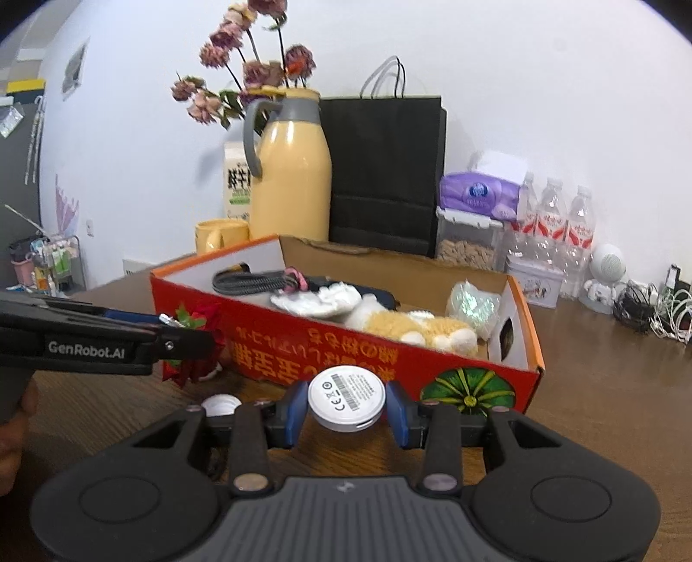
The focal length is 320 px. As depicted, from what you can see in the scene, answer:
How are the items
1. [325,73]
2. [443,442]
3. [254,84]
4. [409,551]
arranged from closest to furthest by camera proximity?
[409,551] < [443,442] < [254,84] < [325,73]

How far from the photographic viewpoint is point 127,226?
105.5cm

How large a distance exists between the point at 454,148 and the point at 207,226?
1.640 ft

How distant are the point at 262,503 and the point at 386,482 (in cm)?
2.4

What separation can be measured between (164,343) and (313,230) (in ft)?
1.37

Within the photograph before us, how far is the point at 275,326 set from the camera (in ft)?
0.70

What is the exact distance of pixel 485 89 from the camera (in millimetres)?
486

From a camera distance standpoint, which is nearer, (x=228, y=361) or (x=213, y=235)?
(x=228, y=361)

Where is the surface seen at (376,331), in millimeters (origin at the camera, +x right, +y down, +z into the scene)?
(21, 14, 233)

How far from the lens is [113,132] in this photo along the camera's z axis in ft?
3.08

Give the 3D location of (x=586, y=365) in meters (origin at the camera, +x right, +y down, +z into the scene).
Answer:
(0.284, 0.064, 0.300)

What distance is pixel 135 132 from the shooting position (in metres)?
0.89

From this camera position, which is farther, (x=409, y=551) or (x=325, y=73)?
(x=325, y=73)

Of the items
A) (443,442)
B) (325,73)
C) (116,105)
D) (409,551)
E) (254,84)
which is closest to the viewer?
(409,551)

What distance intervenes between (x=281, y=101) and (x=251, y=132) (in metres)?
0.08

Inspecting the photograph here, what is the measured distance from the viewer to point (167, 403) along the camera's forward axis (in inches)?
8.33

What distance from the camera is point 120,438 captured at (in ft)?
0.56

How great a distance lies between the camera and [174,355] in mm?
126

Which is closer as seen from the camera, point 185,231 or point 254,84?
point 254,84

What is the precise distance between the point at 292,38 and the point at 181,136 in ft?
1.55

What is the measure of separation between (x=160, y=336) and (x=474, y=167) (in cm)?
56.2

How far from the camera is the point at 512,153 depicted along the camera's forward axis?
51.5 centimetres

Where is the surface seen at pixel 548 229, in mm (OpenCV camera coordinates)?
(375, -154, 500)
